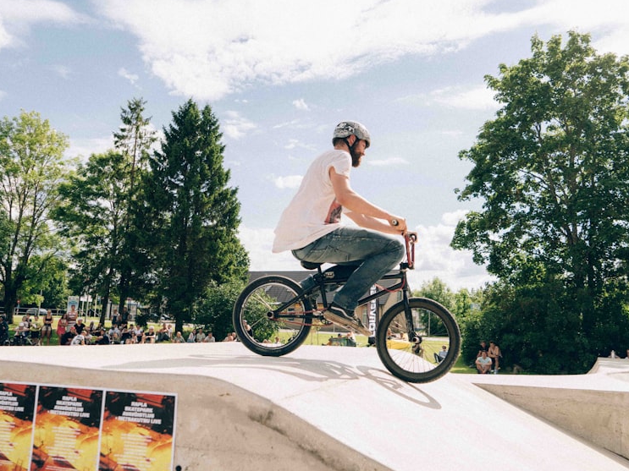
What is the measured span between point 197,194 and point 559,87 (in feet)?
84.5

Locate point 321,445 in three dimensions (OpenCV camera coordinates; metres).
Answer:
(0.04, 1.24, 2.87)

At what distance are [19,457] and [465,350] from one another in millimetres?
28447

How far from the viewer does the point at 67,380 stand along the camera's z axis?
3.45 m

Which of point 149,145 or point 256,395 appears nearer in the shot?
point 256,395

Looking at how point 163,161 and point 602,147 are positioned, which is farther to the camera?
point 163,161

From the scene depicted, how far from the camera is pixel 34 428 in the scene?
348cm

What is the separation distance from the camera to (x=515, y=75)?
26994 mm

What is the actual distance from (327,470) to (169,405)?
1.11 metres

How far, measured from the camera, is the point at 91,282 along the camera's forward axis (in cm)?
3727

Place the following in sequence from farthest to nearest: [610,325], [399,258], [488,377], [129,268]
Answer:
[129,268], [610,325], [488,377], [399,258]

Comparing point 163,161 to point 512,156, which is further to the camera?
point 163,161

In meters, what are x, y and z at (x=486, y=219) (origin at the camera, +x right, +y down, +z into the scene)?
(9.68, -0.91, 26.61)

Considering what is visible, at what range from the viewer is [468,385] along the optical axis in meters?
5.83

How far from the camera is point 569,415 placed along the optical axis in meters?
5.69

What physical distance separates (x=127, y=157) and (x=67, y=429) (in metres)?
39.6

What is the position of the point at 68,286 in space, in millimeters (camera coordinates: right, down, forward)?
(-19115, 3929, 38447)

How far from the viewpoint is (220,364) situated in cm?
395

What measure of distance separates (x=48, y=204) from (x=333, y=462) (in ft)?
135

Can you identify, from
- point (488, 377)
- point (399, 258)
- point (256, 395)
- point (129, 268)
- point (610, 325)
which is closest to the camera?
point (256, 395)

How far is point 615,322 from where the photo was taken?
2358 cm

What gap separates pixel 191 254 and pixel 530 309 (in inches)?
935

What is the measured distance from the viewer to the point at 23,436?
3509 millimetres
